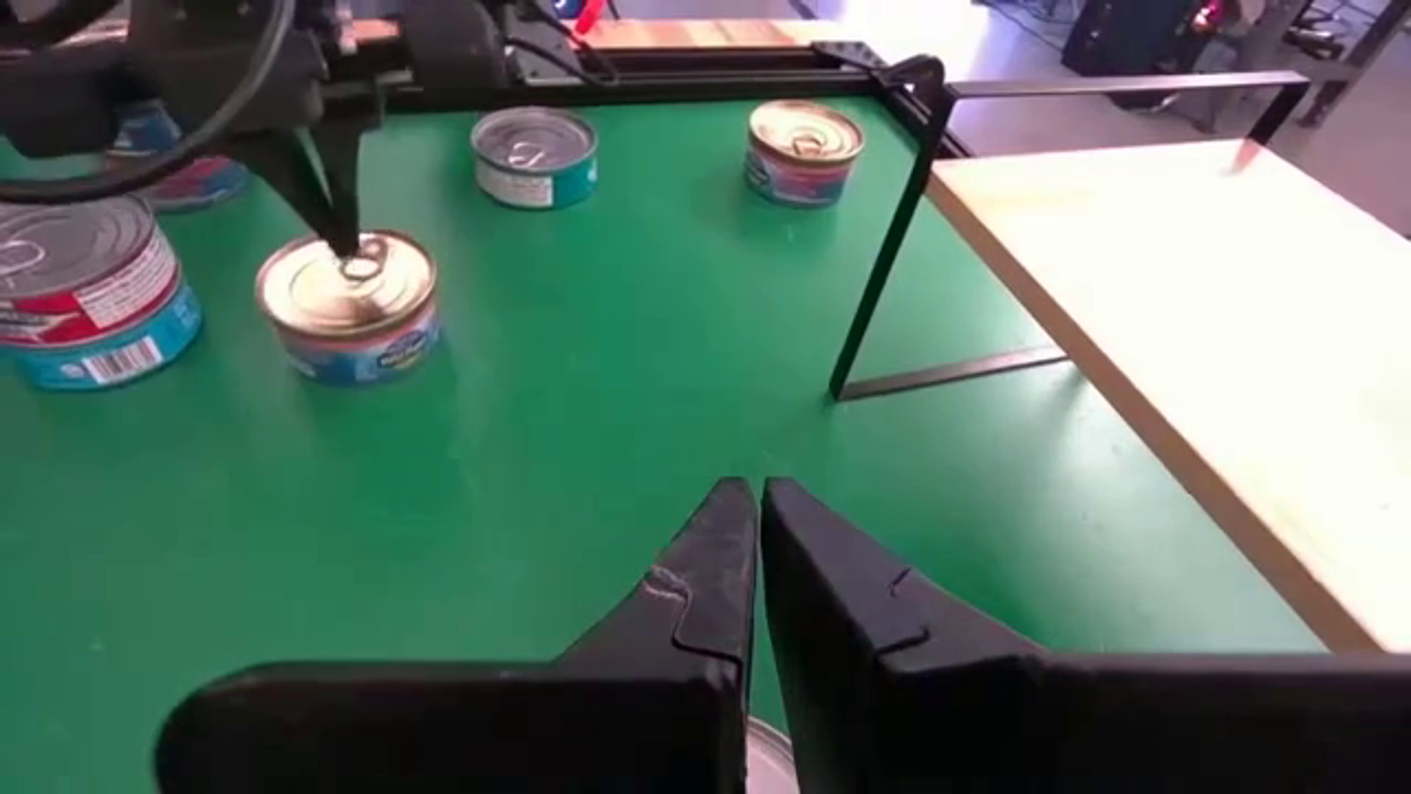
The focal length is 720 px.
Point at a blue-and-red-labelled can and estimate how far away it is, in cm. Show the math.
Pixel: (805, 140)
Edge pixels: (749, 148), (854, 159)
Apparent size = sqrt((854 - 749)**2 + (159 - 148)**2) = 106 px
True size ~ 7.6 cm
Depth = focal length * true size / apparent size = 720 * 7.6 / 106 = 51.6 cm
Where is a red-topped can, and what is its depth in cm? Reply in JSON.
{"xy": [91, 274], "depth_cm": 31.7}
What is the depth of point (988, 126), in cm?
268.2
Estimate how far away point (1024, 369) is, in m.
0.445
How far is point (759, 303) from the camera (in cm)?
45.6
